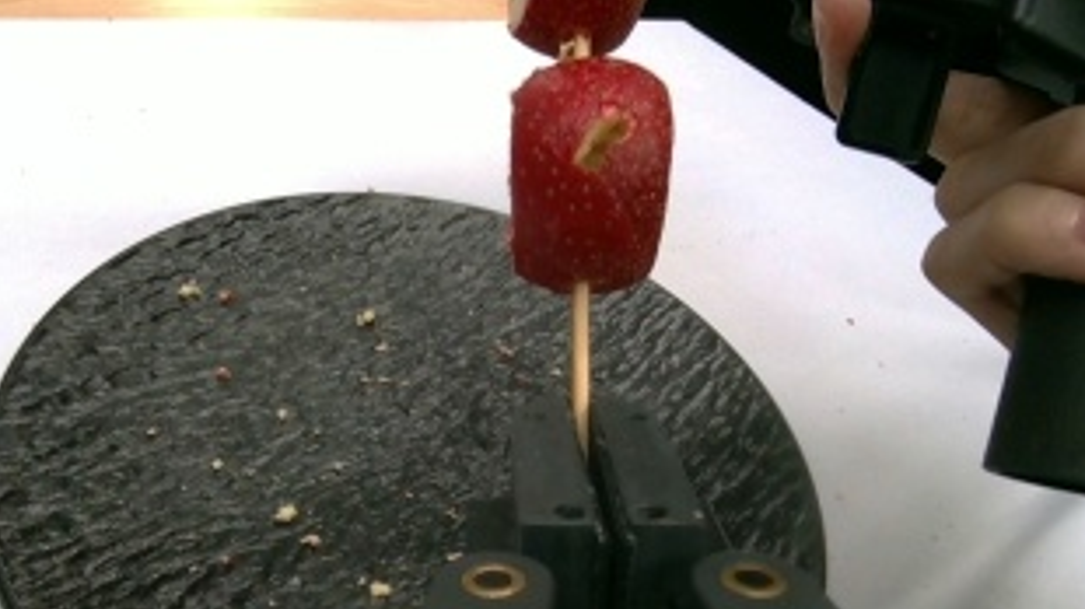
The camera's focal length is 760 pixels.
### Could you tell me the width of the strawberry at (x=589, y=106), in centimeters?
1.9 cm.

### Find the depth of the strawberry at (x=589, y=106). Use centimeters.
9.1 cm.

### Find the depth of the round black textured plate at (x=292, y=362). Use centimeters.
21.5 cm.

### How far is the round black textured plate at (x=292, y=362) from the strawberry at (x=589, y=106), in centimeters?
14.5 cm.

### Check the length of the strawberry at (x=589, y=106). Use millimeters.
28 mm.

